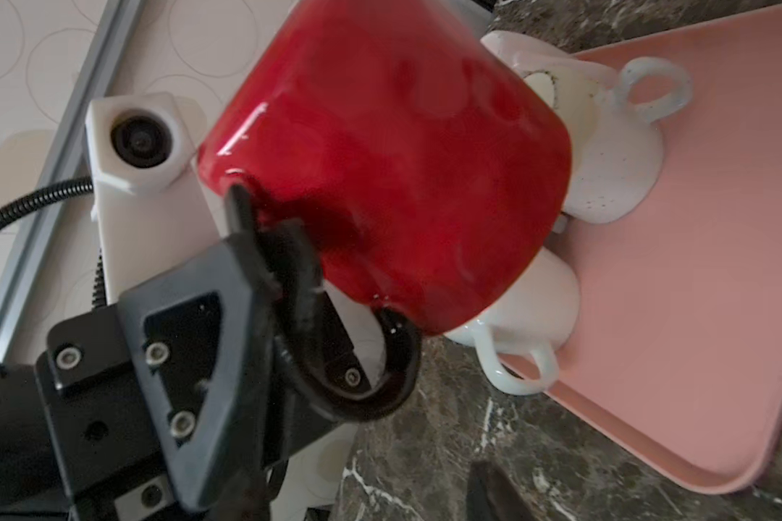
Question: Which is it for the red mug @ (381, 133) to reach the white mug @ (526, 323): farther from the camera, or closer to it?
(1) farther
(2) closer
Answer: (1) farther

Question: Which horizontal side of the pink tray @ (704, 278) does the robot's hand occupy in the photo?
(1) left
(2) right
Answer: (1) left

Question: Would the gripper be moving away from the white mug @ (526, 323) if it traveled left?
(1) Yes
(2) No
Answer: (1) Yes

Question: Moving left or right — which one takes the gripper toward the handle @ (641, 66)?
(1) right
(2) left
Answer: (1) right

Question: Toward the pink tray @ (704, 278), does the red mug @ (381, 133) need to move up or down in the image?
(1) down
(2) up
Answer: (1) down

